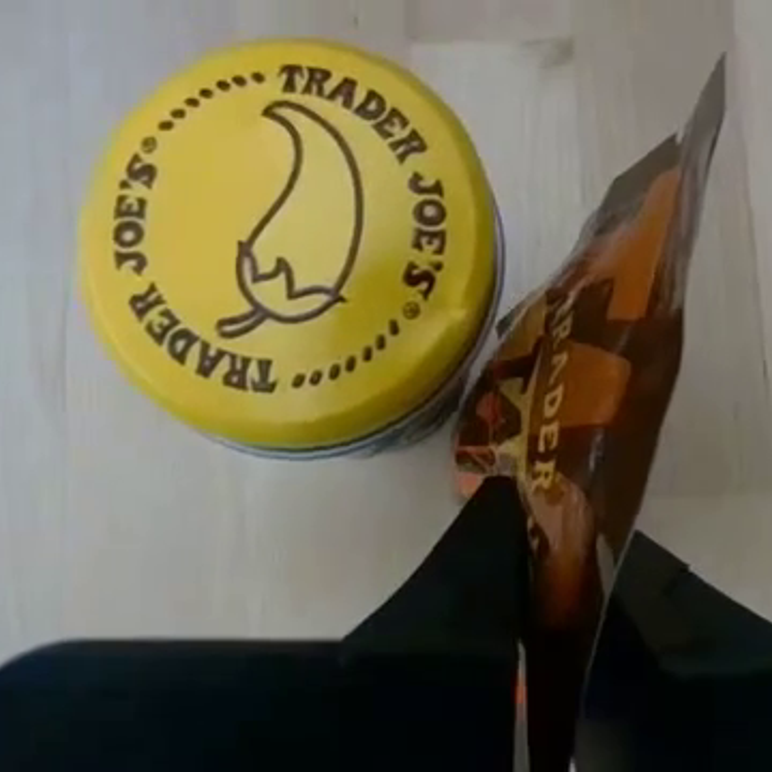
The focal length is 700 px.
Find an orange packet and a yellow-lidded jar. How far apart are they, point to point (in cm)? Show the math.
Orange packet: pixel (588, 408), depth ≈ 7.7 cm
Yellow-lidded jar: pixel (288, 241), depth ≈ 7.5 cm
Difference across the image ≈ 3.7 cm
Depth difference = 7.7 − 7.5 = 0.2 cm
Total distance = √(difference across the image² + depth difference²) = √(3.7² + 0.2²) = 3.7 cm
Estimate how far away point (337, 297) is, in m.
0.07
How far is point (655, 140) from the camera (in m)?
0.19
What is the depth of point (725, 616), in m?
0.06
